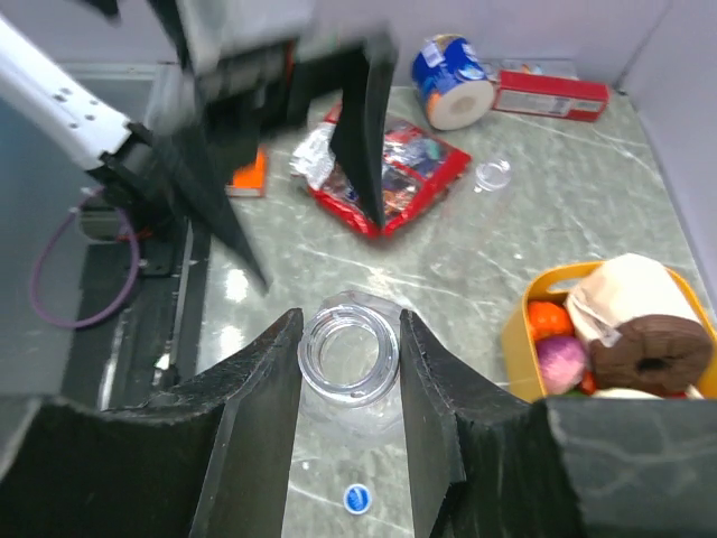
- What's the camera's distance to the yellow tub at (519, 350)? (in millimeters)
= 492
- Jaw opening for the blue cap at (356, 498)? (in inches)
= 1.2
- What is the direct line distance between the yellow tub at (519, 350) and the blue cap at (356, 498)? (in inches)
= 9.6
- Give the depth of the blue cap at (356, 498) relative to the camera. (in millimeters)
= 487
